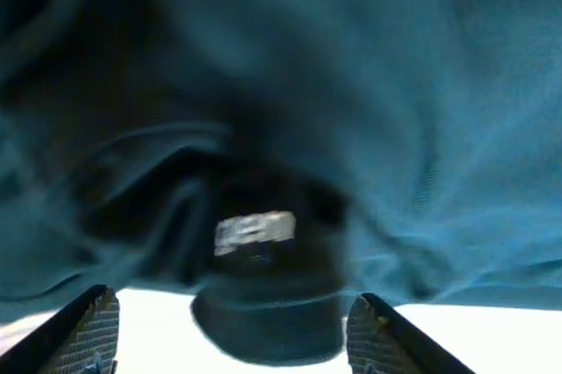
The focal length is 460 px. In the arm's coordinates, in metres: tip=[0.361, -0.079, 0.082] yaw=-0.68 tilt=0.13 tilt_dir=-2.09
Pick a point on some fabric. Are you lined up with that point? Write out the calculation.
Fabric: at (62, 50)
Spot straight below the gripper: (230, 133)
Offset right in the picture ≈ -0.052 m
Offset up in the picture ≈ 0.029 m
Picture right, in the arm's axes = (cos(yaw), sin(yaw)) = (cos(-0.68), sin(-0.68)) = (0.778, -0.629)
Picture up, in the arm's axes = (-sin(yaw), cos(yaw)) = (0.629, 0.778)
Move = offset right × picture right + offset up × picture up = -0.052 × (0.778, -0.629) + 0.029 × (0.629, 0.778) = (-0.022, 0.055) m
New position = tip + move = (0.361, -0.079) + (-0.022, 0.055) = (0.339, -0.024) m
Distance to move = √((-0.022)² + 0.055²) = 0.059 m
Lined up (within 0.02 m)? 0.059 ≥ 0.02, so no
